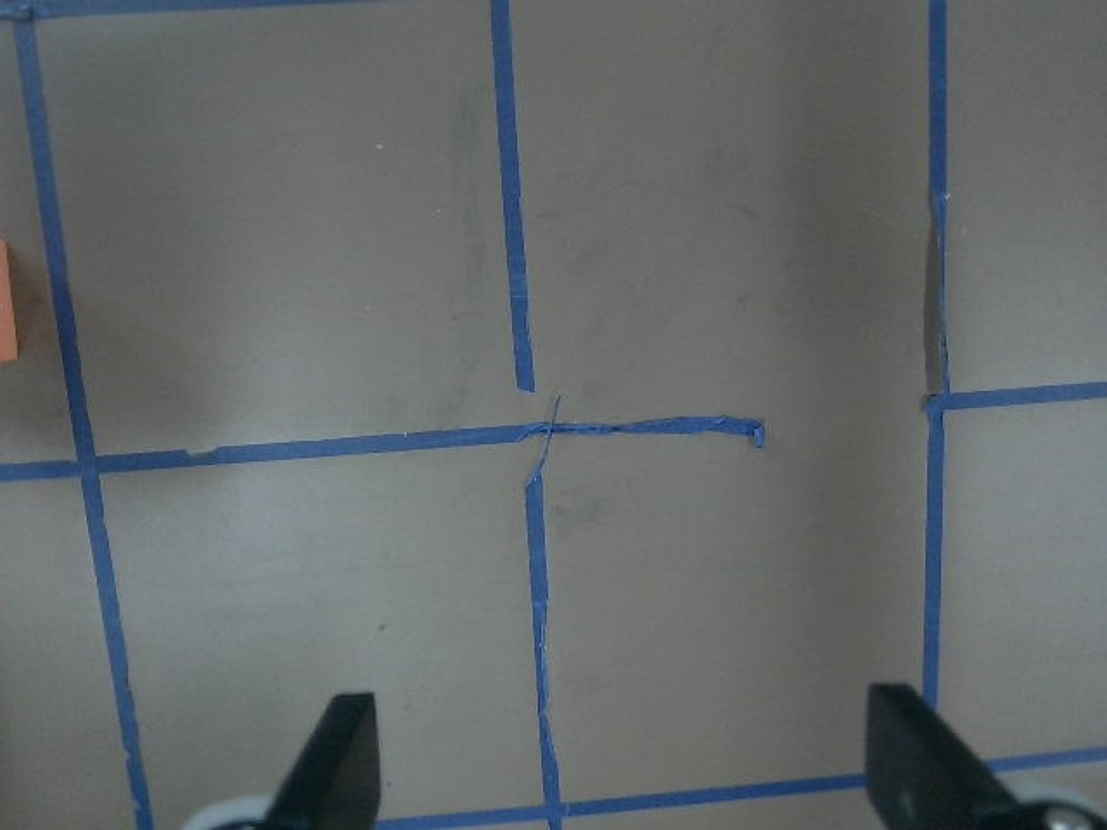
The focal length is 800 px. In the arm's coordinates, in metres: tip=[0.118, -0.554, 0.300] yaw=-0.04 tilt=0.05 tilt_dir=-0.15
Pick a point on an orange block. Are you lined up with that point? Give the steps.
Orange block: pixel (9, 350)
Going straight down, the gripper lands at: (552, 465)
Gap right in the image ≈ -0.287 m
Gap up in the image ≈ 0.073 m
Image right, in the arm's axes = (cos(yaw), sin(yaw)) = (cos(-0.04), sin(-0.04)) = (0.999, -0.040)
Image up, in the arm's axes = (-sin(yaw), cos(yaw)) = (0.040, 0.999)
Move = gap right * image right + gap up * image up = -0.287 * (0.999, -0.040) + 0.073 * (0.040, 0.999) = (-0.284, 0.084) m
Target = tip + move = (0.118, -0.554) + (-0.284, 0.084) = (-0.166, -0.470) m
Length of the move = sqrt((-0.284)^2 + 0.084^2) = 0.296 m
Lined up (within 0.02 m)? 0.296 >= 0.02, so no
